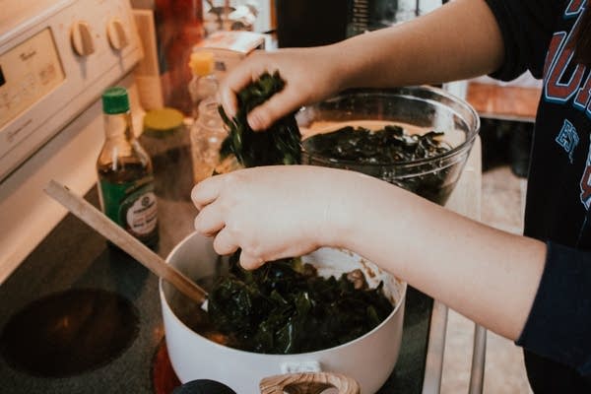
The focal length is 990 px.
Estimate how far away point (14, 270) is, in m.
1.125
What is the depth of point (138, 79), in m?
1.410
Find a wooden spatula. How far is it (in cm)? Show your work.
Position in the image: (125, 241)
Edge pixels: (48, 184), (206, 302)
Apparent span = √((206 − 48)² + (302 − 184)²) = 197 px
True span ≈ 19.6 cm
Distance = focal length × true span ÷ apparent span = 990 × 19.6 ÷ 197 = 98.5 cm
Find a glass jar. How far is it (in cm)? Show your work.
Position in the image: (167, 152)
Edge pixels: (161, 108), (176, 199)
Apparent span = √((176 − 161)² + (199 − 108)²) = 92 px
True span ≈ 12.5 cm
Distance = focal length × true span ÷ apparent span = 990 × 12.5 ÷ 92 = 134.5 cm
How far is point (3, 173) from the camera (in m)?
1.102
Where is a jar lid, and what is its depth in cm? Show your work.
Position in the image: (163, 121)
Edge pixels: (144, 125), (183, 117)
Apparent span = √((183 − 144)² + (125 − 117)²) = 40 px
True span ≈ 5.6 cm
Distance = focal length × true span ÷ apparent span = 990 × 5.6 ÷ 40 = 138.6 cm
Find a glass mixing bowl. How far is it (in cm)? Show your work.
Position in the image: (411, 119)
Edge pixels: (296, 119), (472, 145)
Apparent span = √((472 − 296)² + (145 − 119)²) = 178 px
True span ≈ 22.2 cm
Distance = focal length × true span ÷ apparent span = 990 × 22.2 ÷ 178 = 123.5 cm
